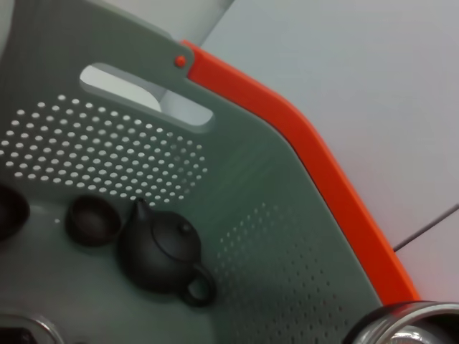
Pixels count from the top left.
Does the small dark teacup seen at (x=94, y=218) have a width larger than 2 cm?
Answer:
Yes.
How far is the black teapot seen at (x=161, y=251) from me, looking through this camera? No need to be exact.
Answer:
36 cm.
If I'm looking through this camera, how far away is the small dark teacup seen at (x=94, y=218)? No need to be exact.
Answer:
38 cm.
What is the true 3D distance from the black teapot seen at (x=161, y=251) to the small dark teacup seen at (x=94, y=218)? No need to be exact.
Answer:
7 cm.
